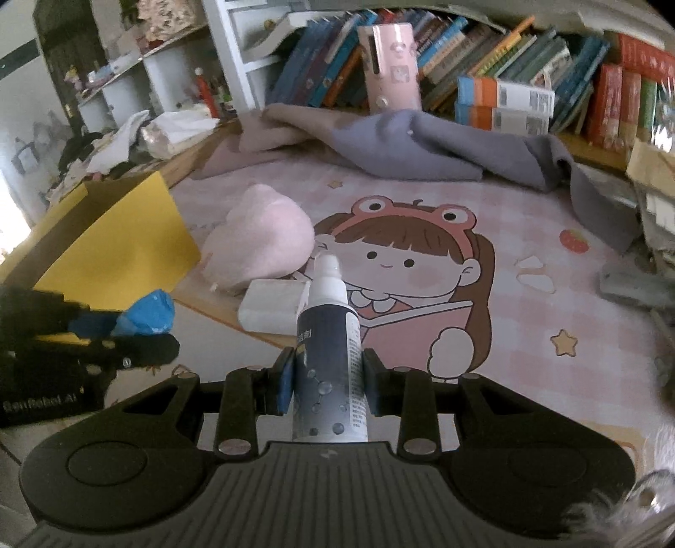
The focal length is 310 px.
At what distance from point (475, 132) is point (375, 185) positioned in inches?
6.28

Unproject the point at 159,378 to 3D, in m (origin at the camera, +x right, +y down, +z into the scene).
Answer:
(-0.149, 0.088, 0.244)

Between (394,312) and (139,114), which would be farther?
(139,114)

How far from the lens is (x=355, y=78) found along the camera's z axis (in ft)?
1.61

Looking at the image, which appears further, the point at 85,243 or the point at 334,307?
the point at 85,243

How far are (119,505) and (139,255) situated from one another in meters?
0.29

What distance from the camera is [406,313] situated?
9.79 inches

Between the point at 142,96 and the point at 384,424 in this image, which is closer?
the point at 384,424

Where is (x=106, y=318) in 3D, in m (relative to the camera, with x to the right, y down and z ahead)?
(-0.136, 0.023, 0.160)

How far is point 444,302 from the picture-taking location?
0.815ft

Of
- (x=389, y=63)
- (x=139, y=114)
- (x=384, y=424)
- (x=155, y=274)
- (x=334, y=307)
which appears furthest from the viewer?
(x=139, y=114)

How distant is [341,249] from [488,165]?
0.23m

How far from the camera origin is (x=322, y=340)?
12.5 centimetres

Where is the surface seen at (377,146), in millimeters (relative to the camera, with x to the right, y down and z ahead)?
(67, -173, 378)

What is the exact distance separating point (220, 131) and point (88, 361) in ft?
2.05

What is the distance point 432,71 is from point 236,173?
38.2 cm

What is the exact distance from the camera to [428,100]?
44.6cm

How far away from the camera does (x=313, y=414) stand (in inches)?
4.06

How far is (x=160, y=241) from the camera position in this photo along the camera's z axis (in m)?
0.30

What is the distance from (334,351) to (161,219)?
26.0 centimetres

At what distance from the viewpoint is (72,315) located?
0.15m

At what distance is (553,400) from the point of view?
0.551ft

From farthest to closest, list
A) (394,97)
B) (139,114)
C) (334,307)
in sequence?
(139,114) → (394,97) → (334,307)
